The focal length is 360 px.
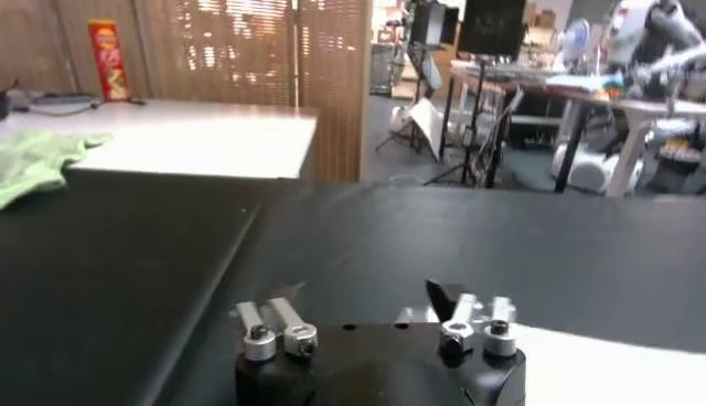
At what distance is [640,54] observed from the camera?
96.44 inches

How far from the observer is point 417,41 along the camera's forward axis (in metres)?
2.892

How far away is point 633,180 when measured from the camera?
249.9 centimetres

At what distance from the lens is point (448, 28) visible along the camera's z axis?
2862 mm

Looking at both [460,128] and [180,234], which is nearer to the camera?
[180,234]

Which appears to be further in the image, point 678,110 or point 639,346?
point 678,110

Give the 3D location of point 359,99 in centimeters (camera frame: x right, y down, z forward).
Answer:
(1.4, -27.5, 95.6)

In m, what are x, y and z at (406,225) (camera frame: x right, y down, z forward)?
(0.065, 0.026, 0.451)

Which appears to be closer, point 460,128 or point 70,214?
point 70,214

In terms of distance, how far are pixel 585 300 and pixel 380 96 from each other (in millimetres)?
6062

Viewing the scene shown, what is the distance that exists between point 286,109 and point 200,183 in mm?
579

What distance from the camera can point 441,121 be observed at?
3391mm

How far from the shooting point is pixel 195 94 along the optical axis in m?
1.208

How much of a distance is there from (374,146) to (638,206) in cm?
308.2

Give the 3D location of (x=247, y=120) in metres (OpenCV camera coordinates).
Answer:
(-0.268, -0.211, 0.913)

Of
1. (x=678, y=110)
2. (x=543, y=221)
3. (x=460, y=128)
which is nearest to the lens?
(x=543, y=221)

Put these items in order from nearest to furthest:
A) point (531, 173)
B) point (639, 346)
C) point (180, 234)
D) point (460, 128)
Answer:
1. point (639, 346)
2. point (180, 234)
3. point (531, 173)
4. point (460, 128)

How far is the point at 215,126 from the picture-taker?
85.1 centimetres

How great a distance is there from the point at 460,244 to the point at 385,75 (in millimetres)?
6250

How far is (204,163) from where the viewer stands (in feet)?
2.035

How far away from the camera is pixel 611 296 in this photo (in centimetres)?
34.7

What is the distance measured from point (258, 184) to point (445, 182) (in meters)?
2.268

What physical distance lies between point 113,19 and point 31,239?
1016mm
